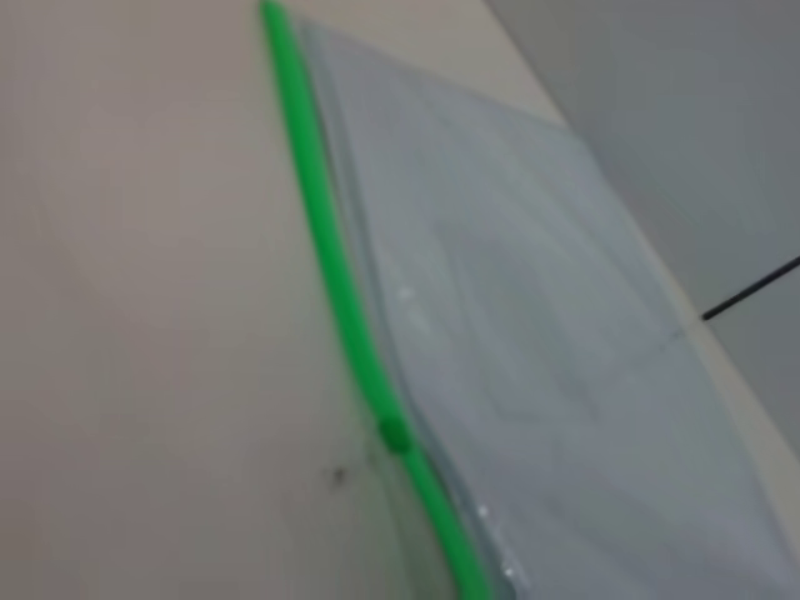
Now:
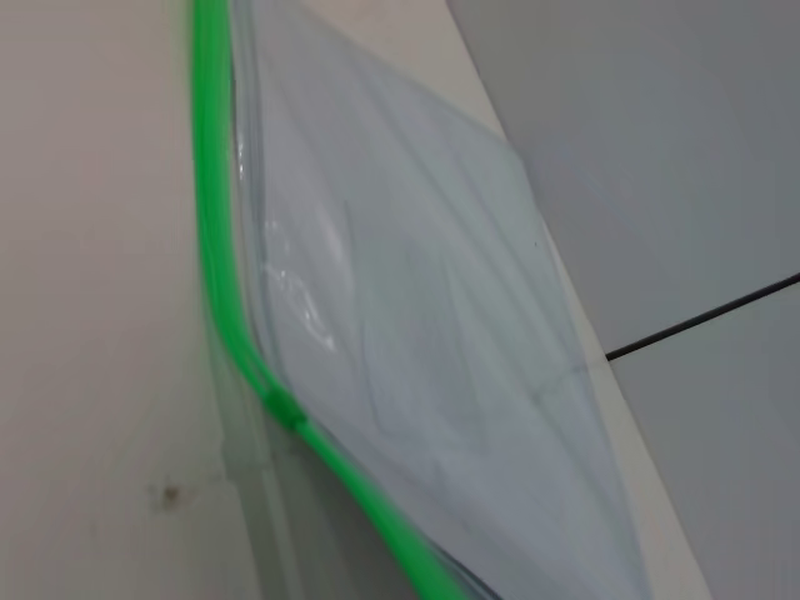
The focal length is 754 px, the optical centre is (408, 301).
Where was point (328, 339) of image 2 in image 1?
[442, 341]
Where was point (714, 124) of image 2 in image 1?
[769, 79]
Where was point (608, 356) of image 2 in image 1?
[703, 317]
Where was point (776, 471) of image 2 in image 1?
out of view
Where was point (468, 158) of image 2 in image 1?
[536, 155]
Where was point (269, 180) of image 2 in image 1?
[369, 213]
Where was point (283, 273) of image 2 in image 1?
[394, 290]
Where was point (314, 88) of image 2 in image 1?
[390, 124]
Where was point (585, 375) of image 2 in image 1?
[684, 338]
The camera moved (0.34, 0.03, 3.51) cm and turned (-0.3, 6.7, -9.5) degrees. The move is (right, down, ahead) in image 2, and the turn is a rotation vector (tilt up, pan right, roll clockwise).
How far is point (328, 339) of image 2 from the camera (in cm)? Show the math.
In image 1: (442, 341)
Lens distortion: small
Without the rotation = (442, 341) rotated by (0.3, -6.7, 9.5) degrees = (347, 335)
Disparity in x = 347 - 328 = 19 px
Pixels from centre = 347 - 408 = -61 px
Depth = (focal length × move right - pixels from centre × move ahead) / disparity = (754 × 0.34 - (-61) × 3.51) / 19 = (256.36 - (-214.11)) / 19 = 470.47 / 19 = 24.8 cm
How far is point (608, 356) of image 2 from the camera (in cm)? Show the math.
In image 1: (703, 317)
Lens distortion: small
Without the rotation = (703, 317) rotated by (0.3, -6.7, 9.5) degrees = (600, 352)
Disparity in x = 600 - 608 = -8 px, too small to triangulate
Estimated depth ≈ 43.6 cm
